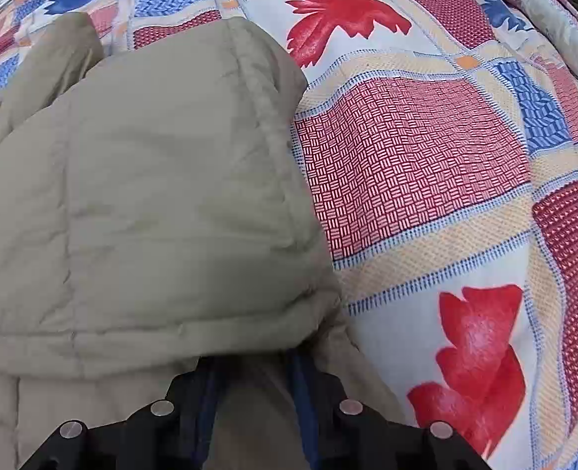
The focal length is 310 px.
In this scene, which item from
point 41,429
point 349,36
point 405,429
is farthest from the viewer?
point 349,36

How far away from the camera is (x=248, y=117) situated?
4.08 inches

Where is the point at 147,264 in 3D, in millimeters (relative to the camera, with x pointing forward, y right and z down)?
(91, -45, 9)

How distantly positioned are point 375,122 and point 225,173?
0.10 m

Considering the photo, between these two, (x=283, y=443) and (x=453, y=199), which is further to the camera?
(x=453, y=199)

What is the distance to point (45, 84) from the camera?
16.0 cm

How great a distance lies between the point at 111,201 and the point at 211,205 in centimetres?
3.9

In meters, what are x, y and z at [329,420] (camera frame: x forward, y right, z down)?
(0.070, 0.012, 0.048)

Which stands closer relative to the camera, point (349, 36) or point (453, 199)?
point (453, 199)

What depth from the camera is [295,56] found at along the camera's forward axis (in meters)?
0.21

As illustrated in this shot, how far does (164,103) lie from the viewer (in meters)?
0.10

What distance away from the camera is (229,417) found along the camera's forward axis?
98 millimetres

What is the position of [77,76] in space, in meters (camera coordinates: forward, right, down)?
(0.172, -0.156, -0.131)

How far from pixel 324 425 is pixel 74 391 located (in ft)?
0.37

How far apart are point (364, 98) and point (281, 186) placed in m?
0.11

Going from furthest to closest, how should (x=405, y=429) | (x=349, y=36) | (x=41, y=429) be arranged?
(x=349, y=36) → (x=41, y=429) → (x=405, y=429)

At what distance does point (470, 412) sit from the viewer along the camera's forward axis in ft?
0.35

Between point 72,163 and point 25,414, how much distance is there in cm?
13.9

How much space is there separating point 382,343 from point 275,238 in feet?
0.24

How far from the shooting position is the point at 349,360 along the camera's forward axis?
103mm

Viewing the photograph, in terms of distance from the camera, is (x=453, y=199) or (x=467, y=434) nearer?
(x=467, y=434)

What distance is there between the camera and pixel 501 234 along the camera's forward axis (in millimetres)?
129

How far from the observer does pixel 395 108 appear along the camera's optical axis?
0.16 meters
